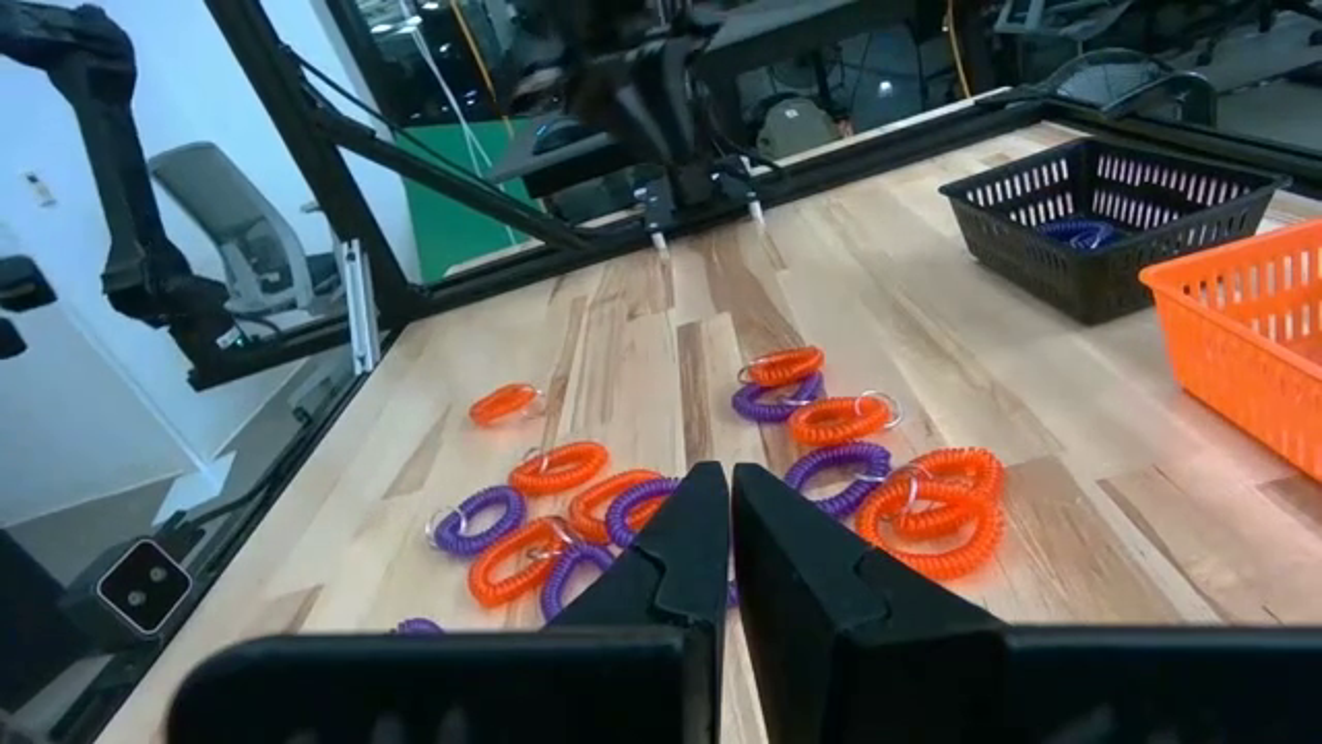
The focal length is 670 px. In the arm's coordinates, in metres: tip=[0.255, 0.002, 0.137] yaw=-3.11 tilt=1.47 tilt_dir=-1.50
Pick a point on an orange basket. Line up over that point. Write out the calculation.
Orange basket: pixel (1236, 292)
Spot straight below the gripper: below the image
Error right in the image ≈ 0.218 m
Error up in the image ≈ 0.190 m
Image right, in the arm's axes = (cos(yaw), sin(yaw)) = (cos(-3.11), sin(-3.11)) = (-1.000, -0.032)
Image up, in the arm's axes = (-sin(yaw), cos(yaw)) = (0.032, -1.000)
Move = error right × image right + error up × image up = 0.218 × (-1.000, -0.032) + 0.190 × (0.032, -1.000) = (-0.212, -0.197) m
New position = tip + move = (0.255, 0.002) + (-0.212, -0.197) = (0.043, -0.195) m
Length of the move = √((-0.212)² + (-0.197)²) = 0.289 m
Lined up to begin with (within 0.02 m)? 0.289 ≥ 0.02, so no
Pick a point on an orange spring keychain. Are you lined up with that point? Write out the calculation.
Orange spring keychain: pixel (548, 474)
Spot straight below the gripper: below the image
Error right in the image ≈ -0.134 m
Error up in the image ≈ 0.245 m
Image right, in the arm's axes = (cos(yaw), sin(yaw)) = (cos(-3.11), sin(-3.11)) = (-1.000, -0.032)
Image up, in the arm's axes = (-sin(yaw), cos(yaw)) = (0.032, -1.000)
Move = error right × image right + error up × image up = -0.134 × (-1.000, -0.032) + 0.245 × (0.032, -1.000) = (0.142, -0.241) m
New position = tip + move = (0.255, 0.002) + (0.142, -0.241) = (0.397, -0.239) m
Length of the move = √(0.142² + (-0.241)²) = 0.280 m
Lined up (within 0.02 m)? 0.280 ≥ 0.02, so no
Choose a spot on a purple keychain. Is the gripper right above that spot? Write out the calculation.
Purple keychain: pixel (852, 453)
Spot straight below the gripper: below the image
Error right in the image ≈ 0.038 m
Error up in the image ≈ 0.187 m
Image right, in the arm's axes = (cos(yaw), sin(yaw)) = (cos(-3.11), sin(-3.11)) = (-1.000, -0.032)
Image up, in the arm's axes = (-sin(yaw), cos(yaw)) = (0.032, -1.000)
Move = error right × image right + error up × image up = 0.038 × (-1.000, -0.032) + 0.187 × (0.032, -1.000) = (-0.032, -0.188) m
New position = tip + move = (0.255, 0.002) + (-0.032, -0.188) = (0.223, -0.186) m
Length of the move = √((-0.032)² + (-0.188)²) = 0.191 m
Lined up (within 0.02 m)? 0.191 ≥ 0.02, so no
